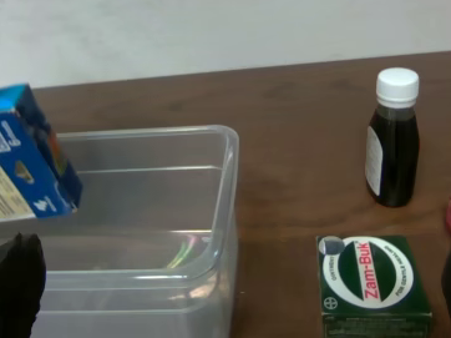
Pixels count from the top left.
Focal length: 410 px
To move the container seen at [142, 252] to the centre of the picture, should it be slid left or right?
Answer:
right
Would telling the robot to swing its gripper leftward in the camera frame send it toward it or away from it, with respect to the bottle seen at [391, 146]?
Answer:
away from it
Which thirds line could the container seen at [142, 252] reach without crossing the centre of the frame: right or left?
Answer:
left
